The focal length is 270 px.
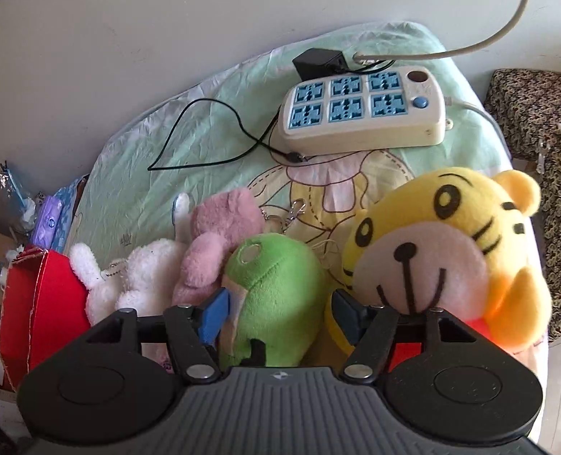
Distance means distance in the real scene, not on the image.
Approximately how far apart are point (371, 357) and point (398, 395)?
0.049 ft

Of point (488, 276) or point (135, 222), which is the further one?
point (135, 222)

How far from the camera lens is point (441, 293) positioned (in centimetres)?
10.3

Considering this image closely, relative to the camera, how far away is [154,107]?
0.480 m

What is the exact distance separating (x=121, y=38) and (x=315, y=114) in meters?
0.421

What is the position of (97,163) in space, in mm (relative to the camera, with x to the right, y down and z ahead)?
(-456, -159, 545)

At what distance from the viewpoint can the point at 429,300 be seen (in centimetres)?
10.6

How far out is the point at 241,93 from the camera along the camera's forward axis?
367 mm

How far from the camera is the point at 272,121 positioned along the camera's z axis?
31.4 cm

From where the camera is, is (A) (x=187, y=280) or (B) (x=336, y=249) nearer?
(A) (x=187, y=280)

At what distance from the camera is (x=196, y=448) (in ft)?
0.111

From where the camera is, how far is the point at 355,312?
0.313 feet

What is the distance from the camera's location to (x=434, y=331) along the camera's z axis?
0.070 m

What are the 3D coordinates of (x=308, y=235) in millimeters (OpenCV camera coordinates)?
(24, 7, 231)

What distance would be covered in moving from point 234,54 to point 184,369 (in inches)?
19.26

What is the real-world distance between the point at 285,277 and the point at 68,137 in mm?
798

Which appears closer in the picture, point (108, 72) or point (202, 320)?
point (202, 320)
